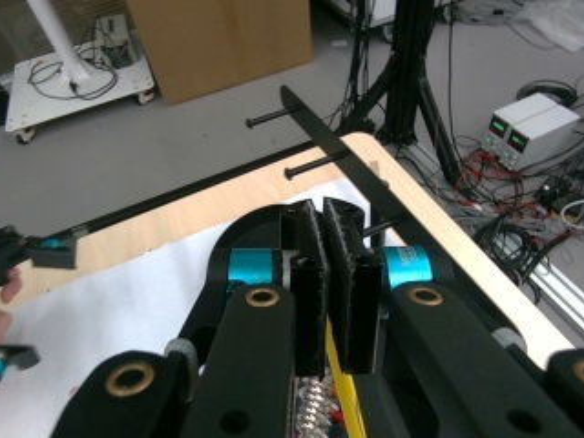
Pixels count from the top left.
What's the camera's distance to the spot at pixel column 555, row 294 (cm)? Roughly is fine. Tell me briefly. Roughly 108 centimetres.
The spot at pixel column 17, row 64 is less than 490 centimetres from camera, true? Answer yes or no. Yes.
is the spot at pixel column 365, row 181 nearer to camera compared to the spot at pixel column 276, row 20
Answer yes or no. Yes.
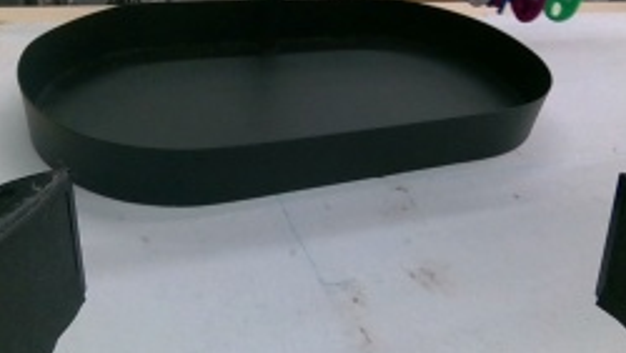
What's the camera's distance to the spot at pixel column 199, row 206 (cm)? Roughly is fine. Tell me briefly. Roughly 24 centimetres.
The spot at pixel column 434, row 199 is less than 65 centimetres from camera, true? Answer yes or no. Yes.
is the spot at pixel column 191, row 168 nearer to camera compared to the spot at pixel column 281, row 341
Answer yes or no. No.
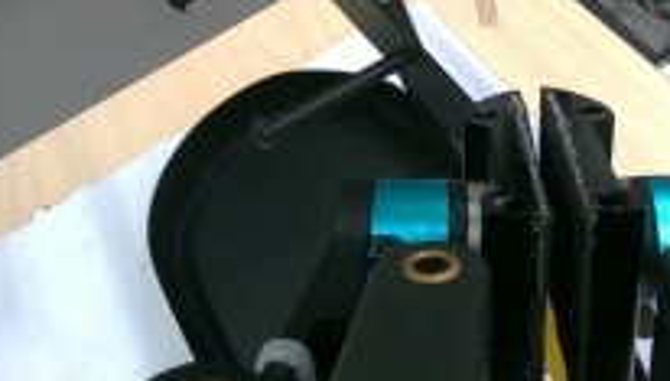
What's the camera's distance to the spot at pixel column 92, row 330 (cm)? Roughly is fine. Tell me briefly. Roughly 40 centimetres.
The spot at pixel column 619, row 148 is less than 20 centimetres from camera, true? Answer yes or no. No.
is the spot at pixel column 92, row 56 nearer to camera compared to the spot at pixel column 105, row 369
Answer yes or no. No.
